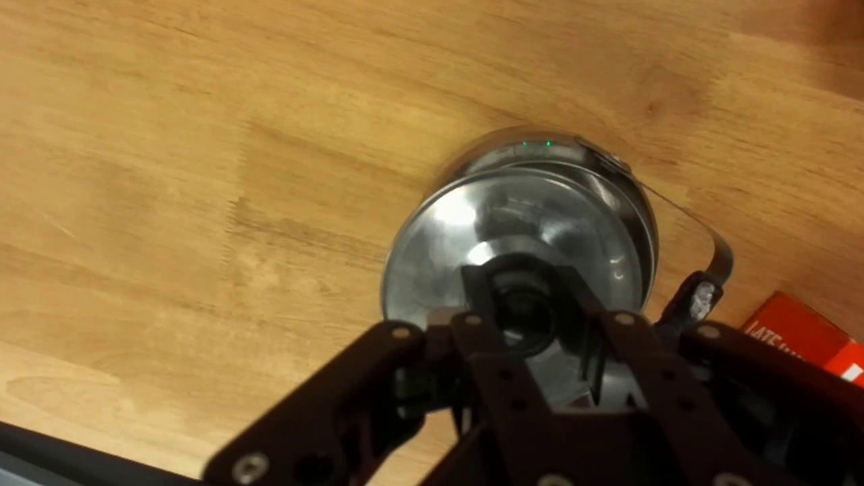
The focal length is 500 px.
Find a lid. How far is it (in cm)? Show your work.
Pixel: (514, 210)
Edges: (390, 253), (628, 235)
Size in pixels = √((628 - 390)² + (253 - 235)²) = 239 px
Physical size ≈ 8.6 cm
Depth = focal length × physical size / size in pixels = 500 × 8.6 / 239 = 18.0 cm
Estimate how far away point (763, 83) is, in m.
0.248
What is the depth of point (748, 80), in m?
0.248
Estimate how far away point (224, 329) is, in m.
0.327
